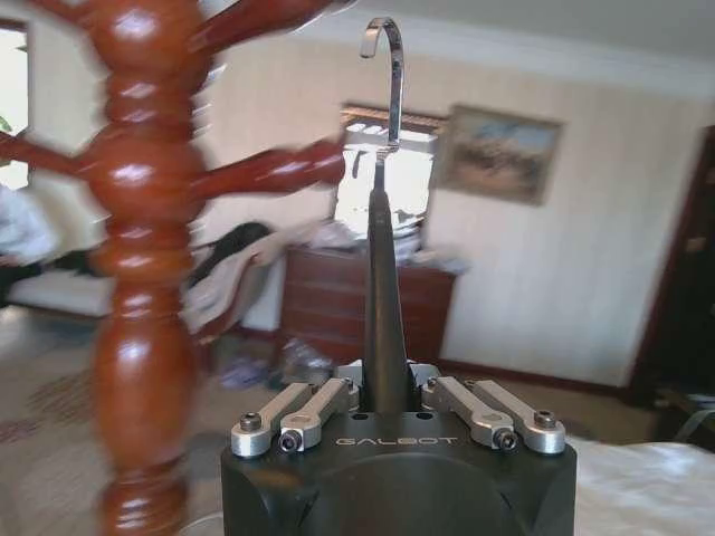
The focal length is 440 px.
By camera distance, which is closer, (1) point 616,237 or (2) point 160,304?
(2) point 160,304

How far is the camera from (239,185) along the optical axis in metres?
0.28

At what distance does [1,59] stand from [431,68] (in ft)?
10.66

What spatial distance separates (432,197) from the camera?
331.9 centimetres

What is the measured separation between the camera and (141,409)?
321 mm

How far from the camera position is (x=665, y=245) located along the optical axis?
10.827 ft

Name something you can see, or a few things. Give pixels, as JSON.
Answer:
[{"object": "clothes hanger", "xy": [383, 313]}]

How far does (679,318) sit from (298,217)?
2926 millimetres

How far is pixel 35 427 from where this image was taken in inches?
82.11

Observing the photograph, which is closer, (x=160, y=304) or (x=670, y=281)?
(x=160, y=304)

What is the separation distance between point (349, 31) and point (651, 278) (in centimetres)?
292.2

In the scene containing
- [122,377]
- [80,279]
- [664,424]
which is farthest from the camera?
[80,279]

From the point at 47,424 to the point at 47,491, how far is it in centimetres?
49.6

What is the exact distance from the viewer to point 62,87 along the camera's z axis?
328.8 centimetres

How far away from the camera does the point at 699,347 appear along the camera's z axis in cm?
316.0

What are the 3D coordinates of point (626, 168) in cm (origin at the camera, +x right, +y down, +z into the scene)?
(195.3, -77.6, 321.0)

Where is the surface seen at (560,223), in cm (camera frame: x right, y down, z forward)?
(151.1, -37.6, 331.4)

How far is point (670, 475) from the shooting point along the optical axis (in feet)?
4.76
